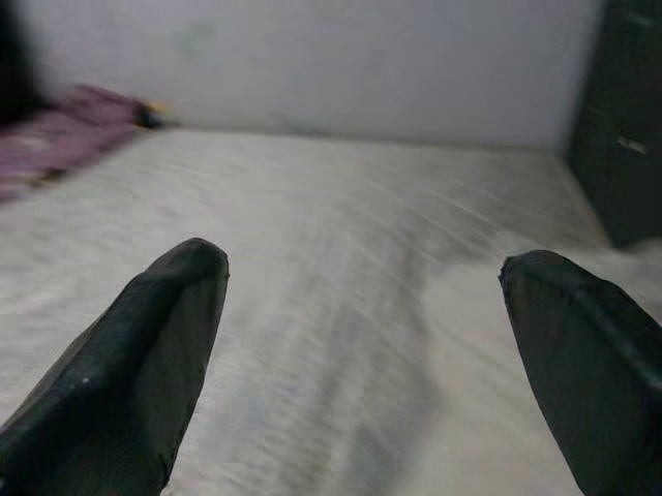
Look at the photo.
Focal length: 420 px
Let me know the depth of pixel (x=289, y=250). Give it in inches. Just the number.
30.2
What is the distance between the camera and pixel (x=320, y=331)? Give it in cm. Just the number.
58.9
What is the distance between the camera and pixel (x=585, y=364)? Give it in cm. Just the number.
7.1
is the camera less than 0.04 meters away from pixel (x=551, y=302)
No
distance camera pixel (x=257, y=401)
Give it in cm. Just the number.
49.2
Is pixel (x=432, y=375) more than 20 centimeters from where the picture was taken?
Yes
